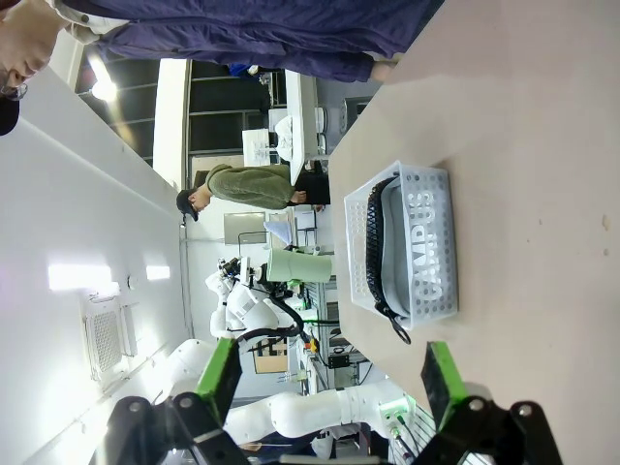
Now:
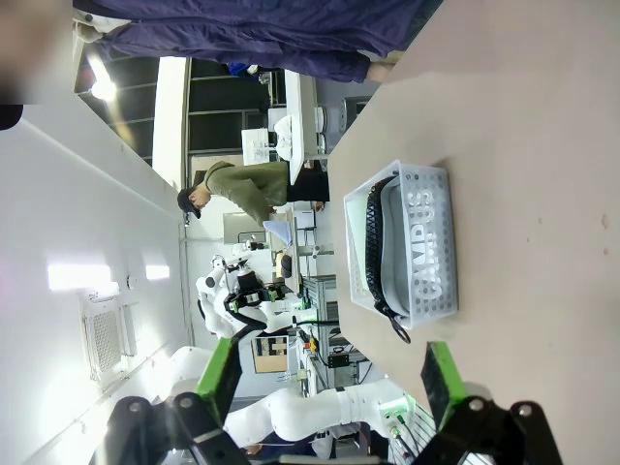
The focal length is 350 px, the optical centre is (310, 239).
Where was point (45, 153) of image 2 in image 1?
[45, 153]
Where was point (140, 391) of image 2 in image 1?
[141, 391]
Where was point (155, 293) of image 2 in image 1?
[156, 293]
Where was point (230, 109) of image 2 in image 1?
[230, 110]
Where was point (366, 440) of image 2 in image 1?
[366, 440]
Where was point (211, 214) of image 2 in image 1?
[212, 215]
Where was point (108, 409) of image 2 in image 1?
[108, 409]
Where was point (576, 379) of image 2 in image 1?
[576, 379]
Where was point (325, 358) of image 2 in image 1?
[325, 359]
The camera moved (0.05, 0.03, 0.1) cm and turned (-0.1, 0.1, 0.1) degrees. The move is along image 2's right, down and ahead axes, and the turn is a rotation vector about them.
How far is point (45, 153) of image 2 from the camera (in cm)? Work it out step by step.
Match in image 1: (45, 153)
Lens distortion: too large to triangulate
Depth ≈ 192.3 cm
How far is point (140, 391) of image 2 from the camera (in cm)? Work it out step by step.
Match in image 1: (141, 391)
Lens distortion: too large to triangulate
Depth ≈ 325.1 cm
